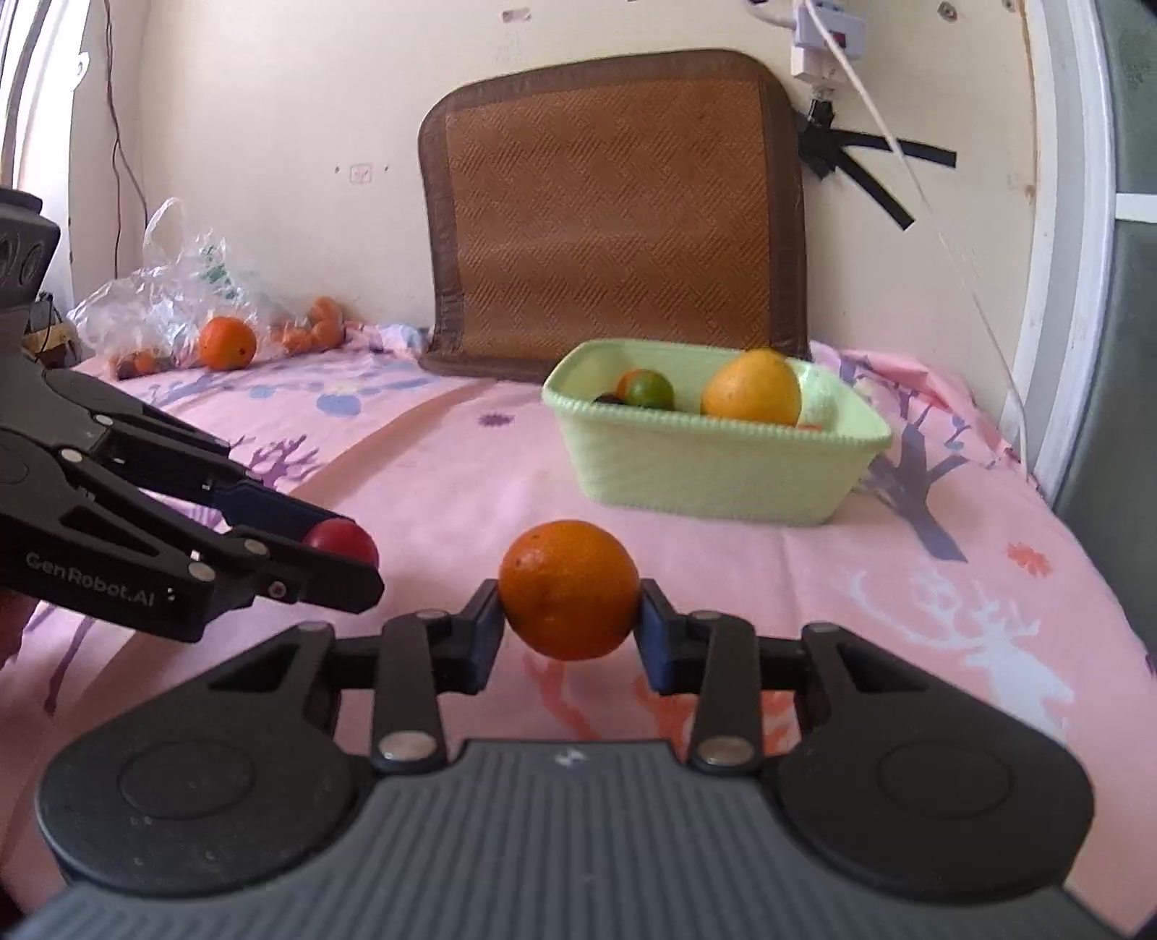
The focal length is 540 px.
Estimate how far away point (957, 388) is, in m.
0.415
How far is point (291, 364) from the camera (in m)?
0.531
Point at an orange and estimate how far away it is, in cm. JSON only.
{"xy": [570, 590], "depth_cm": 12.0}
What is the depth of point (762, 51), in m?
0.384
